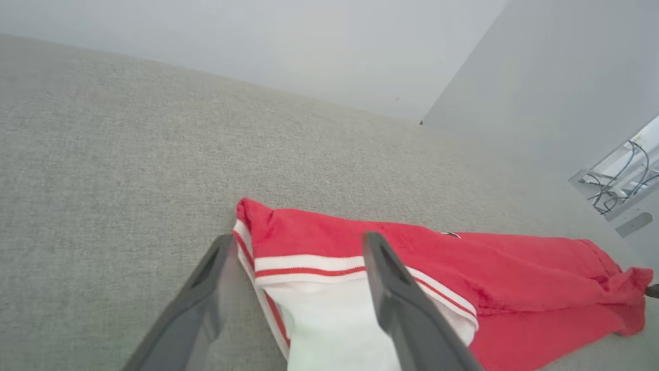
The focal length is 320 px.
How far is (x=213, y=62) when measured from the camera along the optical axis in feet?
1.724

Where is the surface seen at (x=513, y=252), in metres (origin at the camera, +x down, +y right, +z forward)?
(0.064, 0.175, 0.312)

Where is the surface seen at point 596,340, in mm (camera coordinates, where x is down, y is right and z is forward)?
(152, 261, 315)

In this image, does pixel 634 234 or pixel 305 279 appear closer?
pixel 305 279

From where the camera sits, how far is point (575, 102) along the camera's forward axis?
0.844m

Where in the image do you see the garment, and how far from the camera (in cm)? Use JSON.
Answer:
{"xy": [506, 270], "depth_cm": 27.4}

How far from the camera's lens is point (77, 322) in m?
0.143

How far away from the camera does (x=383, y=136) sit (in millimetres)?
400

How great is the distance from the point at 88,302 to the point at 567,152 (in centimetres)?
121.3

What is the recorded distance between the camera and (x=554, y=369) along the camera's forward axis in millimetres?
265

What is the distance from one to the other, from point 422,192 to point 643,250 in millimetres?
1185

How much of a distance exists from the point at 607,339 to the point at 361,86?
53.4cm

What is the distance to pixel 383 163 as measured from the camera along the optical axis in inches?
13.69

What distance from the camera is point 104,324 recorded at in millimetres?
147

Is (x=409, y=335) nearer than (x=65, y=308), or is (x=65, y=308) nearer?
(x=409, y=335)

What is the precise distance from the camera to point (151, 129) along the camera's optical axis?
246 mm

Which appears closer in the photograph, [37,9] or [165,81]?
[165,81]

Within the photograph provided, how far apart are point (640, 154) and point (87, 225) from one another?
1.840 m
